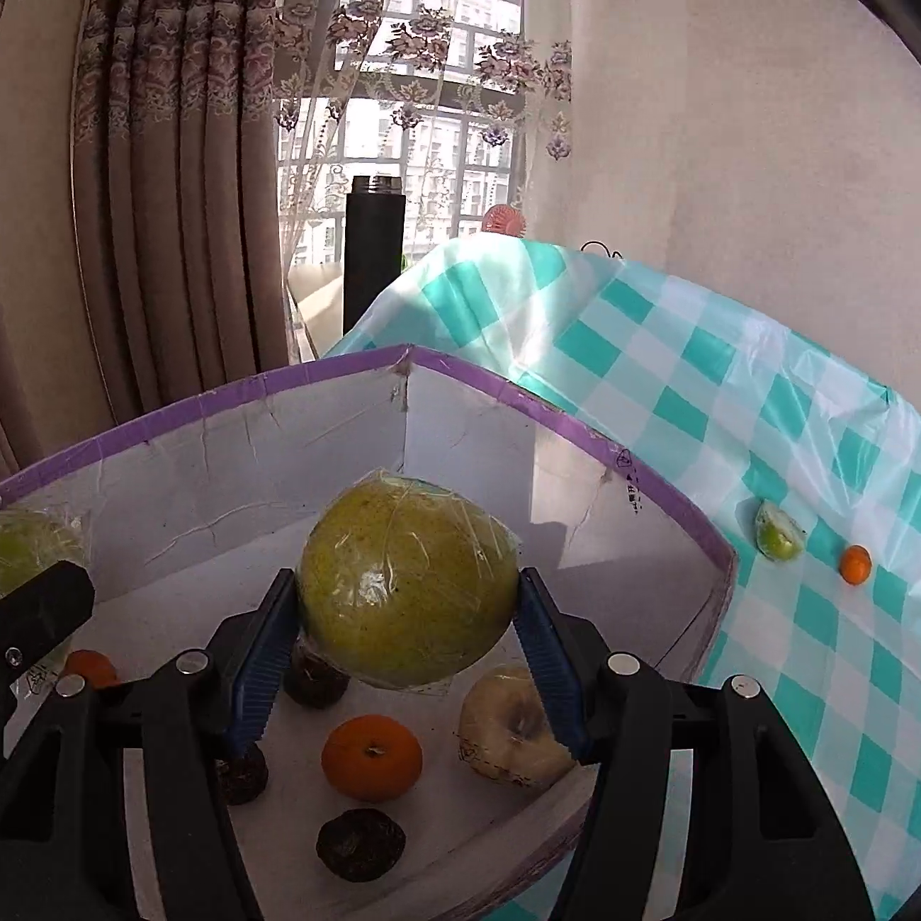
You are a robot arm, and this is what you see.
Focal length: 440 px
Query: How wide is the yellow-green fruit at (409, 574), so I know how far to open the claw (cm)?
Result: 6
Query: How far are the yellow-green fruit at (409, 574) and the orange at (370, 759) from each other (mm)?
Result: 117
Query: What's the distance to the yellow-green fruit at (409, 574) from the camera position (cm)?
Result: 10
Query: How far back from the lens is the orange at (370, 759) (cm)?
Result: 16
